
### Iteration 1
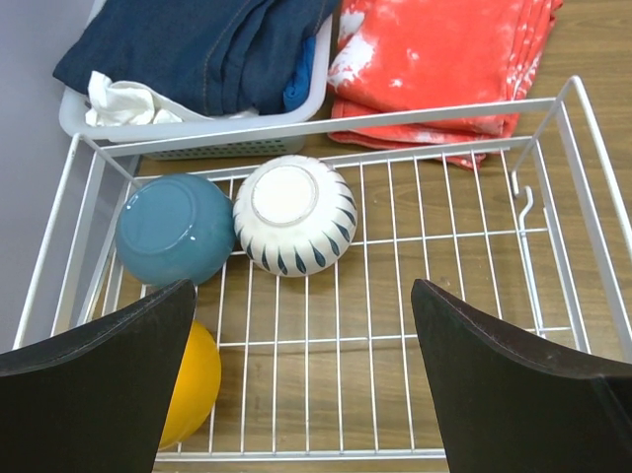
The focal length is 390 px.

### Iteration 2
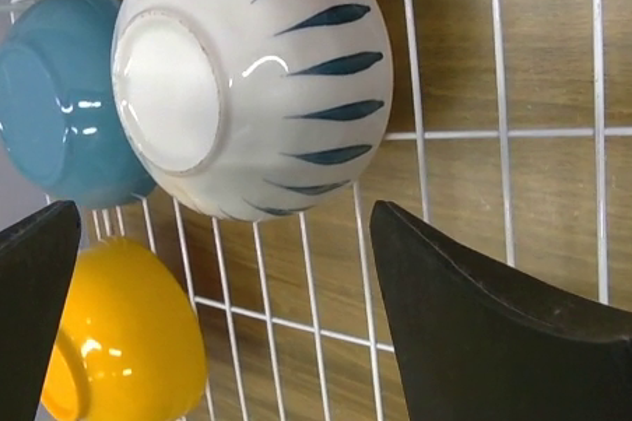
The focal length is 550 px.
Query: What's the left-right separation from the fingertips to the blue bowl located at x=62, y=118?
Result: left by 76 millimeters
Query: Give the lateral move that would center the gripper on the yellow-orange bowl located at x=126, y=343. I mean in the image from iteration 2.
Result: left by 52 millimeters
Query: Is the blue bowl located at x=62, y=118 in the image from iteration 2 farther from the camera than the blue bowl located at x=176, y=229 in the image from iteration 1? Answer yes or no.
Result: no
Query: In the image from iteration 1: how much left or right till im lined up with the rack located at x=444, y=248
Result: right by 132 millimeters
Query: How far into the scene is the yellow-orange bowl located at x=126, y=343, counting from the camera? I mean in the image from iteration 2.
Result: 266 millimeters
